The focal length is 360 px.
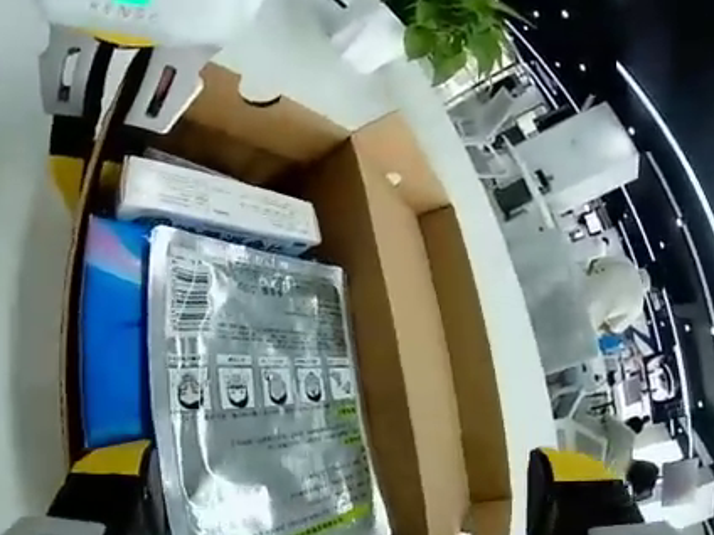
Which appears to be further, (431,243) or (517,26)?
(517,26)

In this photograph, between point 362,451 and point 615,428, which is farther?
point 615,428

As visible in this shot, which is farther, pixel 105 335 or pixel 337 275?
pixel 337 275

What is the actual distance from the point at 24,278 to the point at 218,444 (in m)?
0.14

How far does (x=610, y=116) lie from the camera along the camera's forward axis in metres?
3.73

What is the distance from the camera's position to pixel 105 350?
0.10 metres

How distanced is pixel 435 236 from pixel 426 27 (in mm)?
402

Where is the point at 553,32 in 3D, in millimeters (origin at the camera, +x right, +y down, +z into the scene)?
(3016, -3580, 3887)

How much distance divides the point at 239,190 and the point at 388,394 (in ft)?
0.43

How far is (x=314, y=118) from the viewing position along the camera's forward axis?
213mm

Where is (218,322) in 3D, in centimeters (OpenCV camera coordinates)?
(-5.7, 2.2, 13.7)

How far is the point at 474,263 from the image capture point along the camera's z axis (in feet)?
1.99

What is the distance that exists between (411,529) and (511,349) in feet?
1.75

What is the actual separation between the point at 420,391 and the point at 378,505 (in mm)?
70

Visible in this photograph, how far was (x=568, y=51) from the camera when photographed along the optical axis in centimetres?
389.0

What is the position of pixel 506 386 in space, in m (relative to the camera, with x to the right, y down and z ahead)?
(0.250, 0.191, 0.530)

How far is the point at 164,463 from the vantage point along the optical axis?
3.75 inches

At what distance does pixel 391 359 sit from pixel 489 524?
0.16 metres

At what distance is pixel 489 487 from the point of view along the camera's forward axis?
0.817 feet

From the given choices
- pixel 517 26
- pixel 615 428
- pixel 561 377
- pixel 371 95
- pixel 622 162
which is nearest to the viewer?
pixel 371 95

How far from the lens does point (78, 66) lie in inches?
3.69

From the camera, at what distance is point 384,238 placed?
22.1 centimetres

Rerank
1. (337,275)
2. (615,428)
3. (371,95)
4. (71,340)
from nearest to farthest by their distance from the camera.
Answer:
(71,340), (337,275), (371,95), (615,428)
